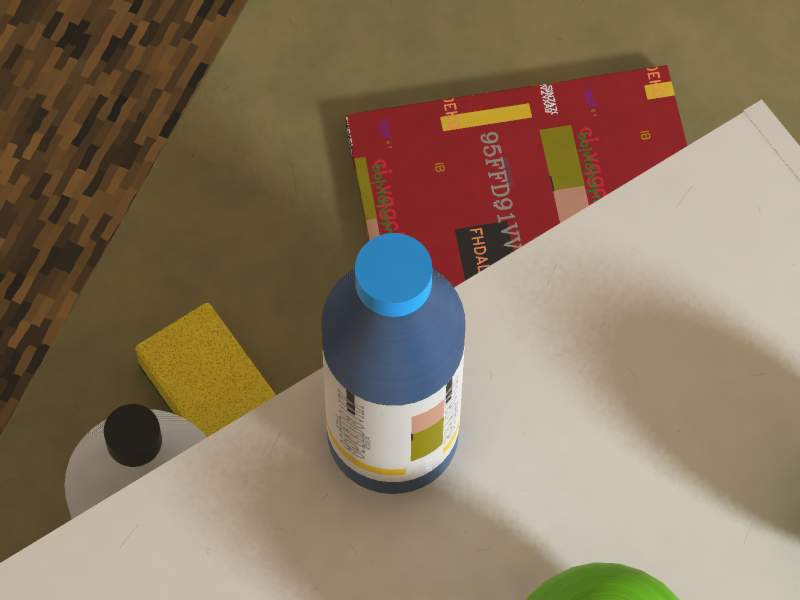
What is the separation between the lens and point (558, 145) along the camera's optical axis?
1889mm

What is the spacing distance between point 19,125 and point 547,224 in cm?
94.9

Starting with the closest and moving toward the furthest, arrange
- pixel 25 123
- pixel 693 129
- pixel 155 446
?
1. pixel 155 446
2. pixel 693 129
3. pixel 25 123

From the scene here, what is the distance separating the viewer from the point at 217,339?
1.813 m

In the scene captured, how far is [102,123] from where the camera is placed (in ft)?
8.808

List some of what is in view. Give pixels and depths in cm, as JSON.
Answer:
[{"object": "bottle", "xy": [393, 367], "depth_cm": 111.0}]

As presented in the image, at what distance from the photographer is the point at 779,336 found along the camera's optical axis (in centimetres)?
125.8

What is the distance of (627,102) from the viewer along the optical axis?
6.243 feet

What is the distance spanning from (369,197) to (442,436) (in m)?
0.697

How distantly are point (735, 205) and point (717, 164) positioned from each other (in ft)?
0.074

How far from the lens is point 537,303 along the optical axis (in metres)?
1.265

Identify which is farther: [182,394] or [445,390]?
[182,394]

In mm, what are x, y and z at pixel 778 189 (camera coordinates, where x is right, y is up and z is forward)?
(175, 51, 1289)

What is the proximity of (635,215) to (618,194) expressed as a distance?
0.043 feet

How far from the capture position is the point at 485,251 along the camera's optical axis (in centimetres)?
185.6

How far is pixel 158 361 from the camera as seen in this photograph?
180.7cm

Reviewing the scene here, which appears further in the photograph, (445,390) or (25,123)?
(25,123)

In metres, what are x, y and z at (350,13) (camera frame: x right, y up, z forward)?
(-0.035, 0.200, 1.950)
